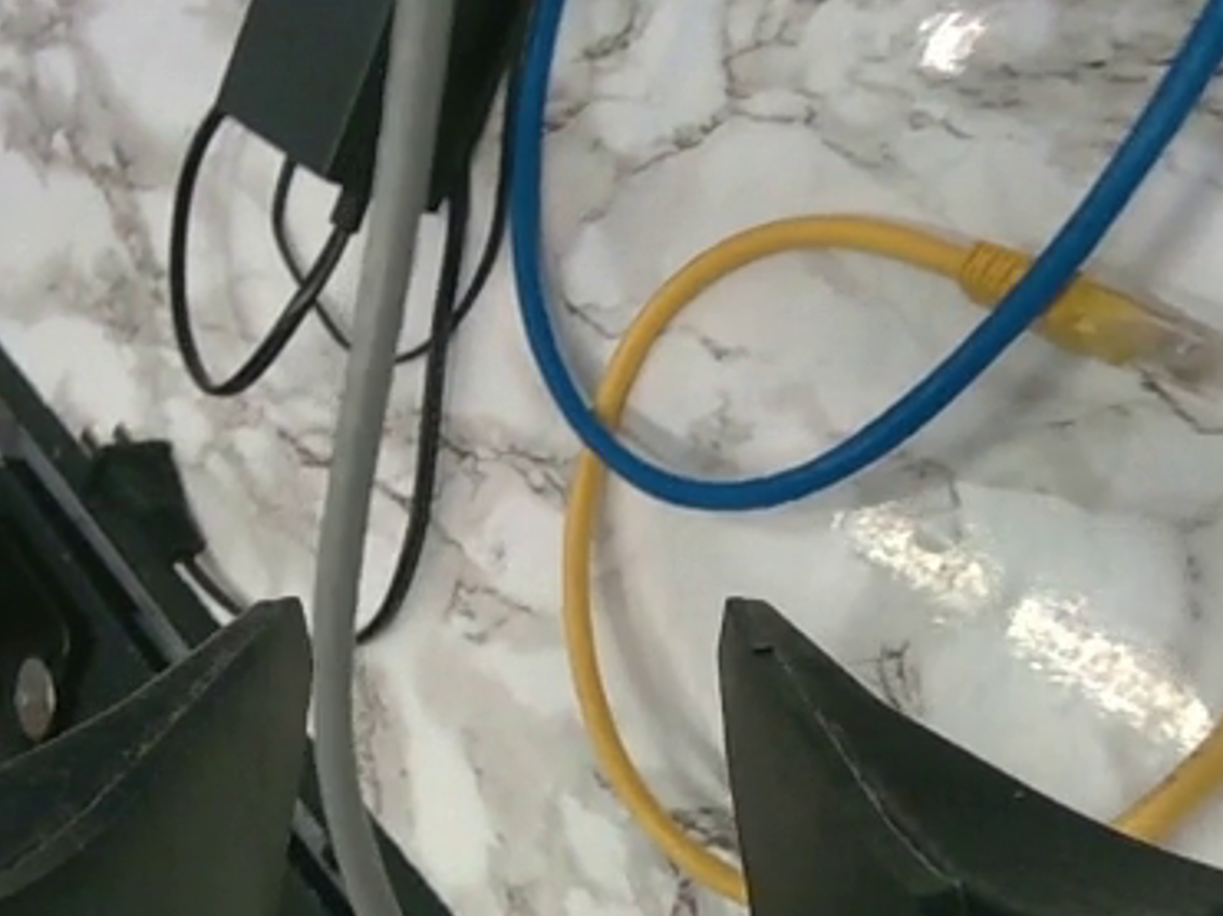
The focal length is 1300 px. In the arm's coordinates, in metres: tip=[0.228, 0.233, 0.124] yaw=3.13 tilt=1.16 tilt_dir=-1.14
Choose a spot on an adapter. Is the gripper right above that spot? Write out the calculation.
Adapter: pixel (308, 60)
Where the gripper would land: (968, 611)
Gap right in the picture ≈ -0.135 m
Gap up in the picture ≈ 0.128 m
Picture right, in the arm's axes = (cos(yaw), sin(yaw)) = (cos(3.13), sin(3.13)) = (-1.000, 0.012)
Picture up, in the arm's axes = (-sin(yaw), cos(yaw)) = (-0.012, -1.000)
Move = gap right × picture right + gap up × picture up = -0.135 × (-1.000, 0.012) + 0.128 × (-0.012, -1.000) = (0.133, -0.130) m
Goal = tip + move = (0.228, 0.233) + (0.133, -0.130) = (0.361, 0.103) m
Length of the move = √(0.133² + (-0.130)²) = 0.186 m
Lined up (within 0.02 m)? 0.186 ≥ 0.02, so no
